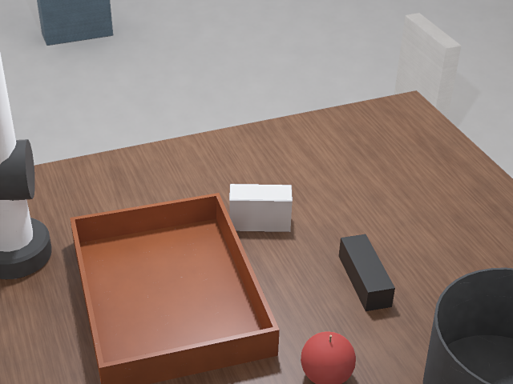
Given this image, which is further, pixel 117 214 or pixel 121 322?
pixel 117 214

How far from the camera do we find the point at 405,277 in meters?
1.132

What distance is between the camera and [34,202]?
1251 millimetres

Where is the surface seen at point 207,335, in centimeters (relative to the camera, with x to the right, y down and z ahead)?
(-6.3, 18.3, 103.3)

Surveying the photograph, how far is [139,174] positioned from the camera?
1.313 metres

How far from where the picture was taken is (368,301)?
3.497 feet

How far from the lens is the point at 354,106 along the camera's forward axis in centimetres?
149.8

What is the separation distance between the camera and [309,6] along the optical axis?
399.0 cm

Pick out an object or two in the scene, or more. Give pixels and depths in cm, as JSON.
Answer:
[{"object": "block", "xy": [366, 273], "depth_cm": 108.5}]

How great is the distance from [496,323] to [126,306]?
477mm

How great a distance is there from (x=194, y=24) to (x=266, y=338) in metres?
2.989

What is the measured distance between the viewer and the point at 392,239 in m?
1.196

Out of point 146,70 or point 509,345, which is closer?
point 509,345

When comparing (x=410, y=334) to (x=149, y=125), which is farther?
(x=149, y=125)

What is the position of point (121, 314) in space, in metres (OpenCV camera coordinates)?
(-0.176, 0.159, 1.061)

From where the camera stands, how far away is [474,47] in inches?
144.34

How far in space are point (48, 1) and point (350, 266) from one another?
8.977 ft

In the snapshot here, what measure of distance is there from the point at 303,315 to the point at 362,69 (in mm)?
2542
